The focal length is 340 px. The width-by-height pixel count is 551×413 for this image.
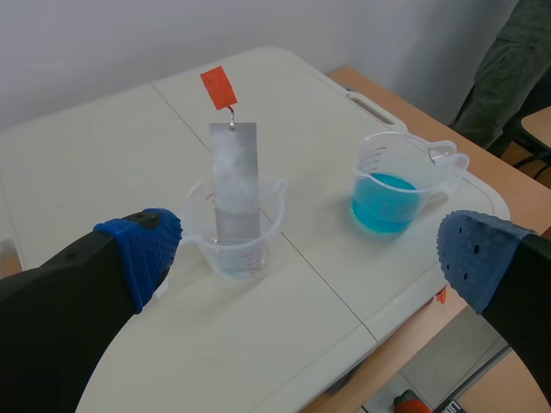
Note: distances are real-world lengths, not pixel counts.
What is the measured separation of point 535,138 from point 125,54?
99.6 cm

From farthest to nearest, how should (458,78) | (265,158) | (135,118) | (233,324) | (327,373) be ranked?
(458,78) → (135,118) → (265,158) → (233,324) → (327,373)

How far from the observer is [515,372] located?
494 millimetres

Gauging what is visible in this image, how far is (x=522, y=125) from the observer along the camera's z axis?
35.73 inches

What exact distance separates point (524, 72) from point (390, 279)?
1.03 metres

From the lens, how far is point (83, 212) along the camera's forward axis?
0.41 m

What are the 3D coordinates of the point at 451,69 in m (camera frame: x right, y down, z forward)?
(0.765, -0.639, 1.481)

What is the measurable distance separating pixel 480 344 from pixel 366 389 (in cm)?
83.4

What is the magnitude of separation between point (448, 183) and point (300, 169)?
18.4 cm

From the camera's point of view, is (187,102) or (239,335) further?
(187,102)

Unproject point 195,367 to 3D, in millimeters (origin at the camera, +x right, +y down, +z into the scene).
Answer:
(-73, 136, 297)

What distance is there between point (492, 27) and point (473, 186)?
4.632 feet

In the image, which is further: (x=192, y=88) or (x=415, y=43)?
(x=415, y=43)

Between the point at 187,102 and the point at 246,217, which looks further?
the point at 187,102

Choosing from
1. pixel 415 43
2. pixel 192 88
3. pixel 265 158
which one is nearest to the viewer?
pixel 265 158

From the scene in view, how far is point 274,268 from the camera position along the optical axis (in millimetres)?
362

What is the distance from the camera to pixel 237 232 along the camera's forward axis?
342 mm

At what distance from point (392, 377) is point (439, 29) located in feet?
4.05

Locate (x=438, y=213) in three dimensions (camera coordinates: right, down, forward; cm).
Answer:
(19.7, 0.0, 41.5)

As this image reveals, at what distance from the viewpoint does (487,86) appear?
109.8 centimetres

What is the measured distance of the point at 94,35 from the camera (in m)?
0.61

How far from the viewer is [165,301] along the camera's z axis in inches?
13.19

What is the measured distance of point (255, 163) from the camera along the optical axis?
324mm
